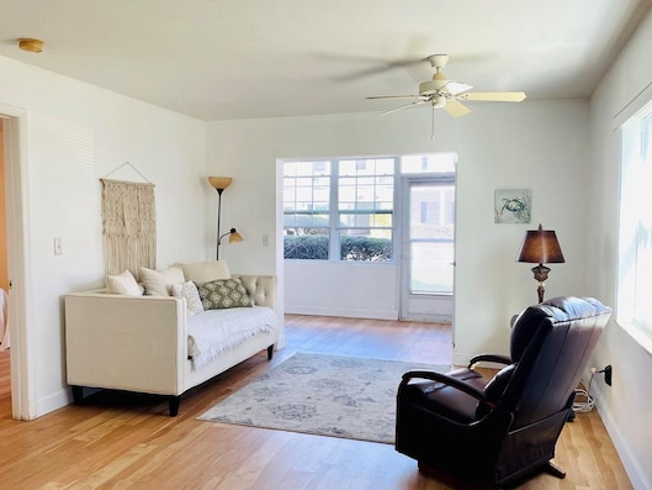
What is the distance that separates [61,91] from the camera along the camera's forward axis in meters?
3.95

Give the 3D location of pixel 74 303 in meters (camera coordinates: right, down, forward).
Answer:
(-1.77, 0.41, 3.92)

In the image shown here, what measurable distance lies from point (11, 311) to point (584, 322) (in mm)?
3439

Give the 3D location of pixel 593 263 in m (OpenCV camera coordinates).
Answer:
(2.08, 0.15, 4.50)

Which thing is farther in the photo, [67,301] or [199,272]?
[199,272]

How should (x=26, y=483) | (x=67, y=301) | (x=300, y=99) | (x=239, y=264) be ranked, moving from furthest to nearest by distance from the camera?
1. (x=239, y=264)
2. (x=300, y=99)
3. (x=67, y=301)
4. (x=26, y=483)

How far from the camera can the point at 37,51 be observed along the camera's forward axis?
3.28m

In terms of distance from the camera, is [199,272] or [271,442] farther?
[199,272]

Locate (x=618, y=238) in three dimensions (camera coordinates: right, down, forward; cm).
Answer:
(180, -4, 357)

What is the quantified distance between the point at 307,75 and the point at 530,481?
2.91 metres

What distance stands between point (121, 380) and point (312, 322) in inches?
145

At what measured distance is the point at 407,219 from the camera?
25.1ft

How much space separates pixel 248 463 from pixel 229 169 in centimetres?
352

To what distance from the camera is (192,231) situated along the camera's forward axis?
571 cm

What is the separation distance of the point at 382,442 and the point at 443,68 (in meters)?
2.46

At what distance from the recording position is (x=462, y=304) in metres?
5.26

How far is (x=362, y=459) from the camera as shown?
122 inches

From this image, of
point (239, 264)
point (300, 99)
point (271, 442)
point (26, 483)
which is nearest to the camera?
point (26, 483)

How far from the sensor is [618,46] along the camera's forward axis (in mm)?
3417

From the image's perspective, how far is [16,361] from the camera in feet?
12.1

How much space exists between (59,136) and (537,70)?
11.0 feet

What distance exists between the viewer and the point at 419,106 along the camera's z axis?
5225 millimetres
